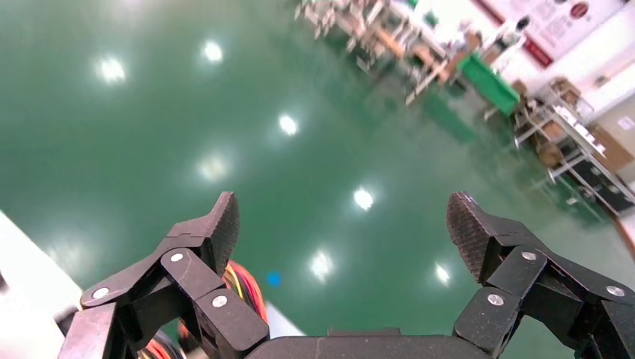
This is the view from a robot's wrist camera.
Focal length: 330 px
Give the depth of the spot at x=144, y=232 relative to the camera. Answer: 1.21 meters.
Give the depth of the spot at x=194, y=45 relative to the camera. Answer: 2.03 meters.
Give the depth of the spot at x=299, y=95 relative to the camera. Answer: 2.42 meters.
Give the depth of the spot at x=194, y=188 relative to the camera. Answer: 1.44 meters.
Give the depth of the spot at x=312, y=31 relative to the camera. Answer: 3.25 meters.
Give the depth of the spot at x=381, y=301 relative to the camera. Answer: 1.69 meters.
